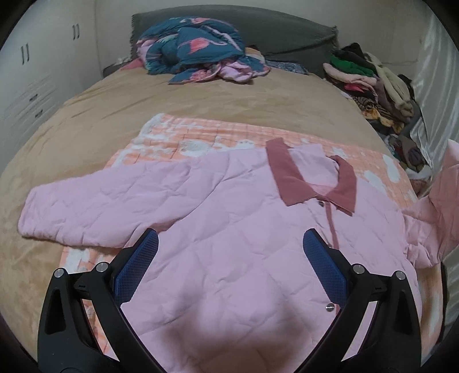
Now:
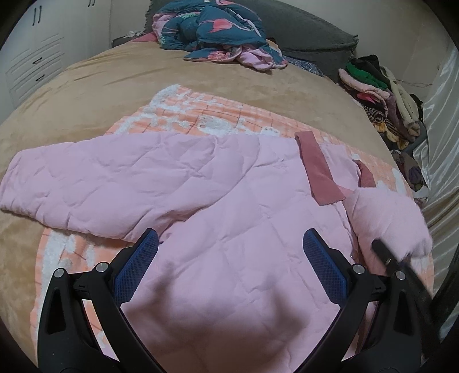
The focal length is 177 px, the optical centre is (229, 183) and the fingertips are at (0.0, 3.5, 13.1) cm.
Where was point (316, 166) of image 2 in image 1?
[284, 170]
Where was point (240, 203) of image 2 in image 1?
[209, 212]
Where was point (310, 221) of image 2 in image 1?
[277, 221]
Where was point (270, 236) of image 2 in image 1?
[237, 237]
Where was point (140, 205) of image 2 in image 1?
[133, 221]
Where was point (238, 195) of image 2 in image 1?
[208, 206]
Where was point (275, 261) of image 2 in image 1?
[242, 258]
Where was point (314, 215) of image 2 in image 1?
[283, 215]
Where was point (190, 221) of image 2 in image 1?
[170, 230]
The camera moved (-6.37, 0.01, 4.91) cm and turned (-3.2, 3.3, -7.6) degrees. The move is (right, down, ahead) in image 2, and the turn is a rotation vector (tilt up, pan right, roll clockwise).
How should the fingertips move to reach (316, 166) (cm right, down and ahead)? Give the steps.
In image 1: (284, 170)
Lens distortion: too large to triangulate
Depth by eye ≈ 28.9 cm
Right of the camera ≈ 15.6 cm
Down from the camera ≈ -3.0 cm
From the fingertips = (right, down, depth) − fingertips = (15.6, -3.0, 28.9) − (0.0, 3.5, 13.1) = (15.6, -6.5, 15.8) cm
Between the fingers? no
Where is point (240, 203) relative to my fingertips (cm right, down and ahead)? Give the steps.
In image 1: (209, 212)
Lens distortion: small
With the camera's turn undone = (209, 212) rotated by (3.2, -3.3, 7.6) degrees = (196, 199)
Parallax in x = 196 − 240 = -44 px
Pixels from centre = 196 − 229 = -33 px
Depth = (focal length × move right − pixels from centre × move ahead) ÷ parallax = (177 × (-6.37) − (-33) × 4.91) ÷ (-44) = (-1127.49 − (-162.03)) ÷ (-44) = -965.46 ÷ (-44) = 21.9 cm
Right of the camera = (x − centre x) × depth ÷ focal length = (240 − 229) × 21.9 ÷ 177 = 1.4 cm
Down from the camera = (y − centre y) × depth ÷ focal length = (203 − 183) × 21.9 ÷ 177 = 2.5 cm
From the fingertips = (right, down, depth) − fingertips = (1.4, 2.5, 21.9) − (0.0, 3.5, 13.1) = (1.4, -1.0, 8.8) cm
Between the fingers? no
